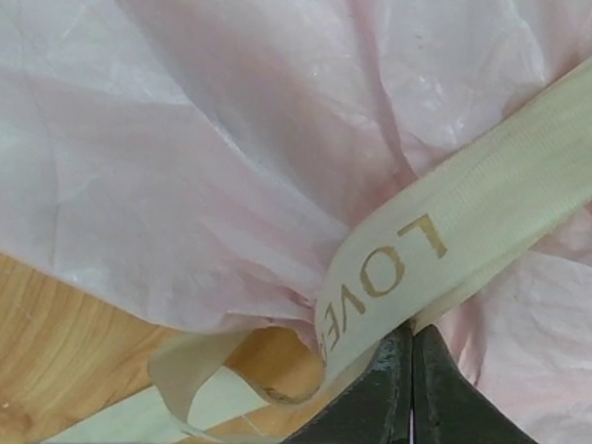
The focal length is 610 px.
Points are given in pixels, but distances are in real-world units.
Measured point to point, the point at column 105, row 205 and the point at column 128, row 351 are 93 mm apart.
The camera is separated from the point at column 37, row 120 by 142 mm.
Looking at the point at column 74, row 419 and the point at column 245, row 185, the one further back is the point at column 74, row 419.
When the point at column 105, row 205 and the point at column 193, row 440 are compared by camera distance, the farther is the point at column 193, row 440.
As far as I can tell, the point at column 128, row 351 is 231 mm from the camera.
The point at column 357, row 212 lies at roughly 140 mm from the camera.
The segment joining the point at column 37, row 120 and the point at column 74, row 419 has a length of 143 mm.
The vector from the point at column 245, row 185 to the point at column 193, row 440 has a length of 131 mm.
